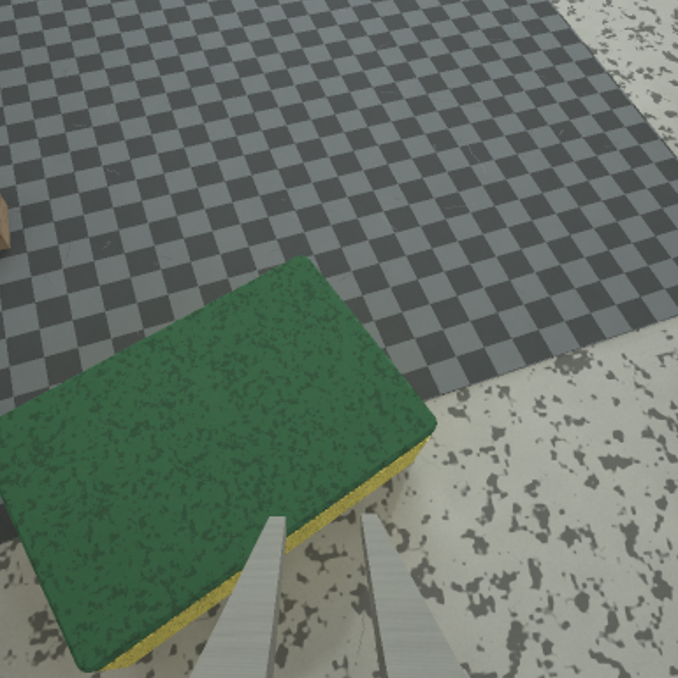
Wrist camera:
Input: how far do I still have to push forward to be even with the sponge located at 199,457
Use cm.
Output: 3.4 cm from the fingertips.
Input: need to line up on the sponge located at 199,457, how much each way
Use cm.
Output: I'd say 3.3 cm to the left and 0.2 cm up.
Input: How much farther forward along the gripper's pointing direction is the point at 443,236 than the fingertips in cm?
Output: 12.9 cm along the approach axis.
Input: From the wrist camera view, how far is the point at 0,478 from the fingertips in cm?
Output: Distance is 8.9 cm.
